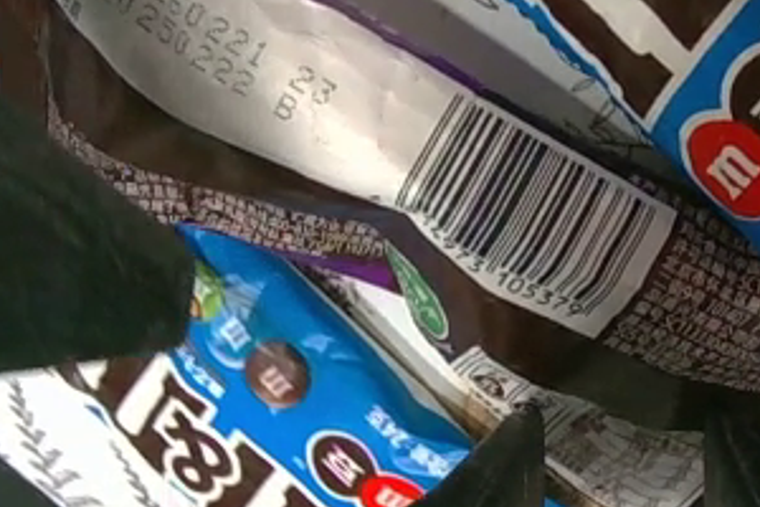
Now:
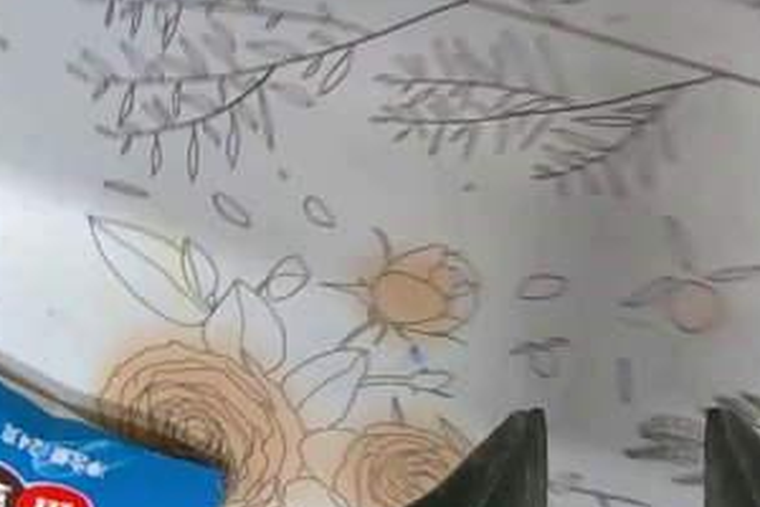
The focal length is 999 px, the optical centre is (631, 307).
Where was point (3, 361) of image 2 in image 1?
[385, 330]
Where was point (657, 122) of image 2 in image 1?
out of view
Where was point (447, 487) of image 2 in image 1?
on the gripper
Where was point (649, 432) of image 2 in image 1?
out of view
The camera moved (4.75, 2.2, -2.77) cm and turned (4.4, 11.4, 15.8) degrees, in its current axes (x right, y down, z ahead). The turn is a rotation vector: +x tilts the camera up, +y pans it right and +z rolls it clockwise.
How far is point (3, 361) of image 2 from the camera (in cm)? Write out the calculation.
Match in image 1: (385, 330)
Lens distortion: too large to triangulate
Depth by eye ~ 18.6 cm
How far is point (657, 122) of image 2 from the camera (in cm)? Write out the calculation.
Match in image 1: out of view, so can't triangulate
Depth by eye ~ 15.6 cm
